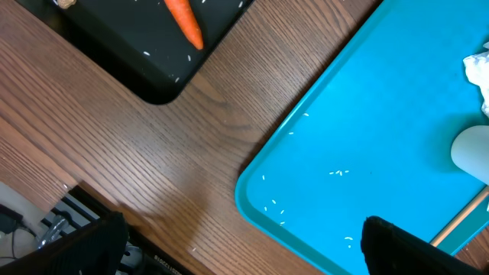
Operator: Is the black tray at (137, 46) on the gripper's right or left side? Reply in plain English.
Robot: Left for the black tray at (137, 46).
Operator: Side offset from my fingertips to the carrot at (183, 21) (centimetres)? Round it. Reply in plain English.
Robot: For the carrot at (183, 21): 6 cm left.
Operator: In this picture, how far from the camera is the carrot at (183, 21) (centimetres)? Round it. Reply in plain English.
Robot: Its depth is about 24 cm.
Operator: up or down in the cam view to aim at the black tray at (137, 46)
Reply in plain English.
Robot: Should be up.
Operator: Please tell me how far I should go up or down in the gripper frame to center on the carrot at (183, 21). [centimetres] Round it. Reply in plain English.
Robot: You need 7 cm up.
